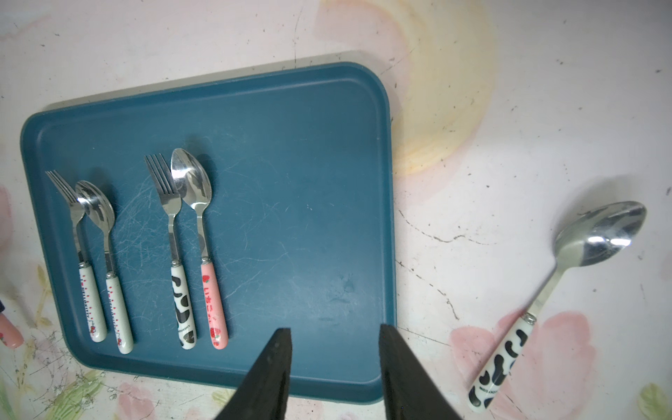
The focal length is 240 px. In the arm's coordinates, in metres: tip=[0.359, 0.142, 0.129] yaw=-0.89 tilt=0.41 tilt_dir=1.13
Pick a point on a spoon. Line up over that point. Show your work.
Spoon: at (594, 237)
Spot straight below the gripper: (357, 256)
Error right in the image ≈ 0.158 m
Error up in the image ≈ 0.027 m
Image right, in the arm's axes = (cos(yaw), sin(yaw)) = (cos(-0.89), sin(-0.89)) = (0.629, -0.777)
Image up, in the arm's axes = (-sin(yaw), cos(yaw)) = (0.777, 0.629)
Move = error right × image right + error up × image up = 0.158 × (0.629, -0.777) + 0.027 × (0.777, 0.629) = (0.120, -0.106) m
Goal = tip + move = (0.359, 0.142) + (0.120, -0.106) = (0.479, 0.036) m
Length of the move = √(0.120² + (-0.106)²) = 0.160 m
Lined up before the move (within 0.02 m)? 0.160 ≥ 0.02, so no
